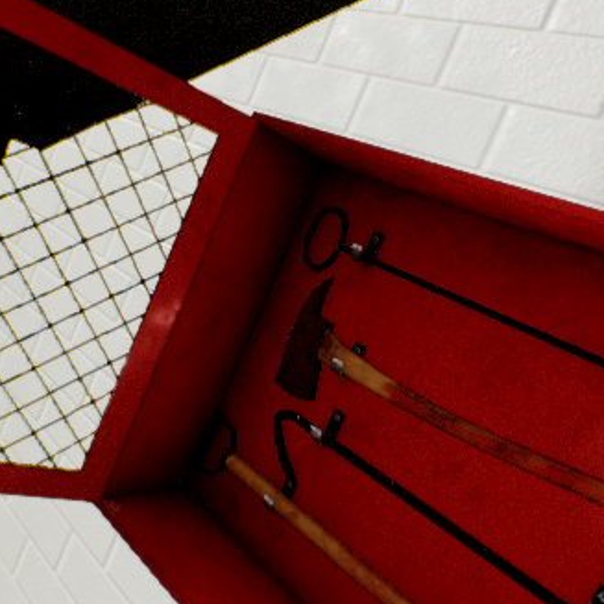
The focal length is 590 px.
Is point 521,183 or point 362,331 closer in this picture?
point 521,183

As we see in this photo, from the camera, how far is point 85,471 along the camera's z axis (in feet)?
4.65

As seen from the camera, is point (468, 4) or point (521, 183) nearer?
point (521, 183)

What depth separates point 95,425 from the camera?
2009 mm

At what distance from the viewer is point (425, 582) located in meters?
1.27

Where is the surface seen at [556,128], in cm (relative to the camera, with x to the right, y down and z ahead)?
(54, -37, 126)

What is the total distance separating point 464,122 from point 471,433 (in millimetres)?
711

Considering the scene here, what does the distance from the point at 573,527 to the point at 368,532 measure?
1.44 ft

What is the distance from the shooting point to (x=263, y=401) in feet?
5.24

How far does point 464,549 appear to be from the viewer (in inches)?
48.7

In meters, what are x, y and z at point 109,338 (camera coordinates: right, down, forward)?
(-0.66, 0.13, 2.03)

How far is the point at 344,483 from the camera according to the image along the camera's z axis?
1419 mm

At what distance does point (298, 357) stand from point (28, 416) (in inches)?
51.6

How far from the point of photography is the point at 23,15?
1059mm

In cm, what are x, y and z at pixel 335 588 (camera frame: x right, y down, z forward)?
(8, 66, 139)

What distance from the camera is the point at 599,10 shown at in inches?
49.1

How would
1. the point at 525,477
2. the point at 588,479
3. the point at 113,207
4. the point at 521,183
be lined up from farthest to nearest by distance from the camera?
the point at 113,207 → the point at 521,183 → the point at 525,477 → the point at 588,479

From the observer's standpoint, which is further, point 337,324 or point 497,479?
point 337,324

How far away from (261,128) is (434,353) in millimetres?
659

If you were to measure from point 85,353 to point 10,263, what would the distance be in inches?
28.6

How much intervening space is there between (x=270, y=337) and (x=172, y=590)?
65cm

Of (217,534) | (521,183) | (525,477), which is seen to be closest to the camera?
(525,477)

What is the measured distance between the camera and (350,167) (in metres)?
1.47
